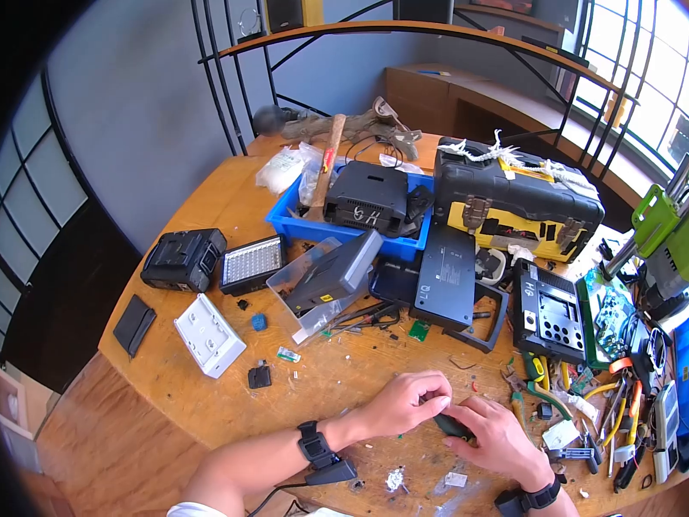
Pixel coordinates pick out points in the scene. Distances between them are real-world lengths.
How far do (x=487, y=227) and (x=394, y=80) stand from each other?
149.1 centimetres

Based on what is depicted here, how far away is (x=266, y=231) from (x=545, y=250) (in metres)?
0.629

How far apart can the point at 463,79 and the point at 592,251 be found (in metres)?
1.313

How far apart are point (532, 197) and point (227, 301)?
60.7cm

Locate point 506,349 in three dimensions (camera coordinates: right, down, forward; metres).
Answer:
(0.273, 0.151, 0.371)

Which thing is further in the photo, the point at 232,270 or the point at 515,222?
the point at 232,270

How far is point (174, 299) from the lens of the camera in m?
0.548

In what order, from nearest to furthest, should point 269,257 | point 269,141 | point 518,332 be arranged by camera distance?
1. point 518,332
2. point 269,257
3. point 269,141

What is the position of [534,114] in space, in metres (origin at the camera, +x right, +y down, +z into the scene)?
(0.926, -0.787, 0.958)

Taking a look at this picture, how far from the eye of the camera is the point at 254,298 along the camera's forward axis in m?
0.497

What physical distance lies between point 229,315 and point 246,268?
0.321ft

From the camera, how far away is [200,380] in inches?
15.90

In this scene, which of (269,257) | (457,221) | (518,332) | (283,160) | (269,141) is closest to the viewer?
(518,332)

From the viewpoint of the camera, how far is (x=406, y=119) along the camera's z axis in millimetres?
1579

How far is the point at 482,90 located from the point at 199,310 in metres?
1.580

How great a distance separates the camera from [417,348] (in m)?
0.399

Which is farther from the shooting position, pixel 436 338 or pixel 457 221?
pixel 457 221

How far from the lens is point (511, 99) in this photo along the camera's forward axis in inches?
40.88

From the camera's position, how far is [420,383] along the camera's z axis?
0.976ft

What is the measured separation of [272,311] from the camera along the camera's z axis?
0.477 metres

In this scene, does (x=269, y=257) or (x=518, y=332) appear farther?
(x=269, y=257)

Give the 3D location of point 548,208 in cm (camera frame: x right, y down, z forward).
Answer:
(36.2, -10.4, 37.1)

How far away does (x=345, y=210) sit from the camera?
16.86 inches
